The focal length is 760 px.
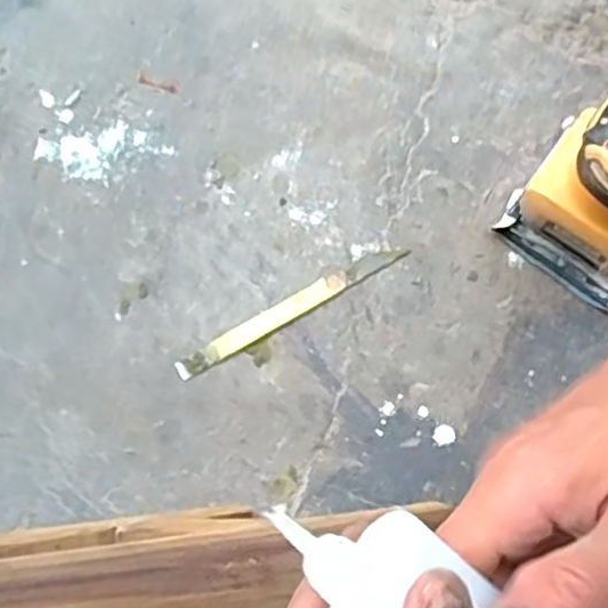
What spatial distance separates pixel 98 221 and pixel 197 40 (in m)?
0.161

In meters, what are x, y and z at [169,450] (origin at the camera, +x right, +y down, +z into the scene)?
(-0.091, 0.100, 0.526)

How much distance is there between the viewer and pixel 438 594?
19.0 centimetres

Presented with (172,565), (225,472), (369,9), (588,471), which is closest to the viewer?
(588,471)

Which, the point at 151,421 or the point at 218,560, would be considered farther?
the point at 151,421

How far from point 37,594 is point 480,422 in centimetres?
34.6

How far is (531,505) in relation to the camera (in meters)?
0.227

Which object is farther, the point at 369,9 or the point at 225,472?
the point at 369,9

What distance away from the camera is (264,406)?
0.531 metres

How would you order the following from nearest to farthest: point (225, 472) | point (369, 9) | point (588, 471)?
point (588, 471)
point (225, 472)
point (369, 9)

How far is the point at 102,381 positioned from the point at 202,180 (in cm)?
16.1

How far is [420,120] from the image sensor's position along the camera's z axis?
572 mm

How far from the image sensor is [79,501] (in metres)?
0.519

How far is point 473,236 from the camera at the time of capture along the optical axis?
550 millimetres

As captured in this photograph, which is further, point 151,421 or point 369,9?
point 369,9

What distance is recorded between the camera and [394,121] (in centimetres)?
57.4

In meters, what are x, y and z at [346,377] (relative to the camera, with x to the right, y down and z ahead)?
(0.030, 0.051, 0.533)

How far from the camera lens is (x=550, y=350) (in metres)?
0.528

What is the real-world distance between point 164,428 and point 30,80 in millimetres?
284

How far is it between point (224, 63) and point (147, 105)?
0.219 ft

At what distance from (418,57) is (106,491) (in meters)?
0.390

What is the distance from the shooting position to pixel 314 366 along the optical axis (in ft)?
1.755

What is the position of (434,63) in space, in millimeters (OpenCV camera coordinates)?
(100, -185, 583)
